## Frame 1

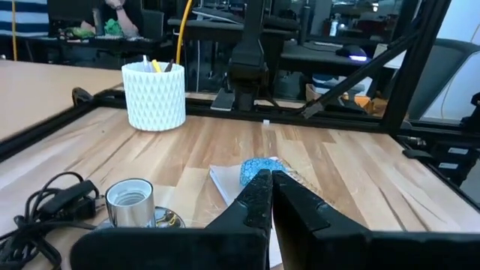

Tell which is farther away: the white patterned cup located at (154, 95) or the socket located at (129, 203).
The white patterned cup.

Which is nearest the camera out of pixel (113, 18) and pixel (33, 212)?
Pixel (33, 212).

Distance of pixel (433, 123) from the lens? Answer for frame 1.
~0.643 metres.

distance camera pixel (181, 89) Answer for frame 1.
~0.502 metres.

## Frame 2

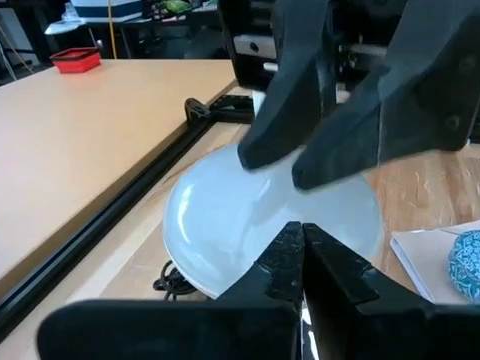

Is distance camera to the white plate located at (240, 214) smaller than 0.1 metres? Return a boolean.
False

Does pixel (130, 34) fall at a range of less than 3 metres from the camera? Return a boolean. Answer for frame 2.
True

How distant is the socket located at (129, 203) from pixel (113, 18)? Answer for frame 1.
~2.378 metres.

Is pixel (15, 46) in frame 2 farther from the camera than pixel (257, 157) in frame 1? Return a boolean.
True

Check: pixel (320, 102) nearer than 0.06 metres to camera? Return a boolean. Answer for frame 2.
False

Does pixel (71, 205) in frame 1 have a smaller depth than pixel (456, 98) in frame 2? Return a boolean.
False

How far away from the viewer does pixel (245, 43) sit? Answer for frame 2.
~0.178 metres.

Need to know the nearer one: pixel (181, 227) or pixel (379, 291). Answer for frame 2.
Pixel (379, 291).

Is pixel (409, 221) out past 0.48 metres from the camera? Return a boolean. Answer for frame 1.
False

